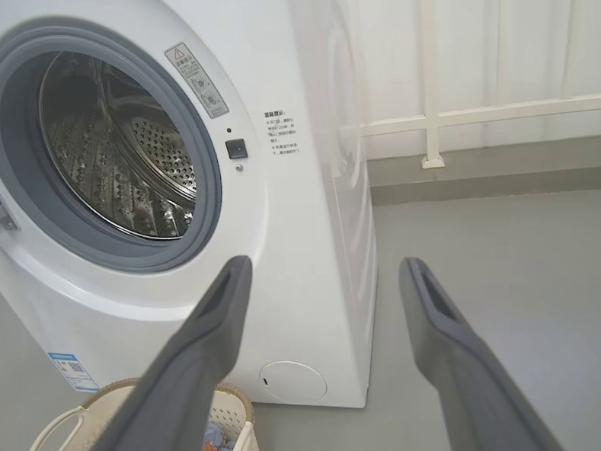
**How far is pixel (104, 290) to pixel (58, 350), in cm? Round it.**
~20 centimetres

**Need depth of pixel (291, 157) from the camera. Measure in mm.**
It's 385 millimetres away.

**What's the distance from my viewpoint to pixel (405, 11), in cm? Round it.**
That's 97 centimetres.

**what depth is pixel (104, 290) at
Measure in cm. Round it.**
Approximately 58 centimetres.

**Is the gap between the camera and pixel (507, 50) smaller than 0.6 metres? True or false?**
False.

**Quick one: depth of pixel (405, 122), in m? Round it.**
It's 1.09 metres away.

